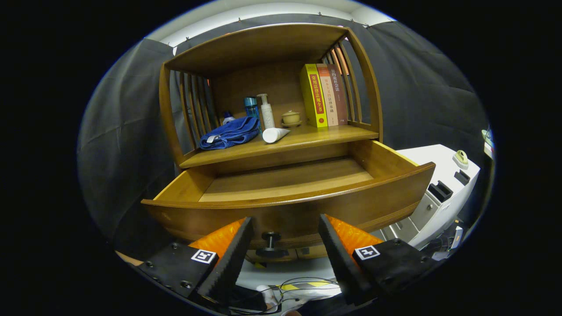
**closer one? the white tube at (274,135) / the blue towel at (231,134)**
the white tube

**Depth of the wooden cabinet at (369,87) from the viewer in centimetres?**
26.4 cm

**How far does the little lidded cup at (290,118) sit from the wooden cabinet at (369,87) in centimetres?**
33.4 cm

**quick q: the white pump bottle at (266,111) farther from cam than the point at (173,172)? (Y/N)**
N

**depth of the point at (272,97)
Answer in centimetres.**
59.2 cm

**Could you tell me how far apart the white tube at (274,135) and the white pump bottle at (266,111) really are in centimetres?**
29.8 cm

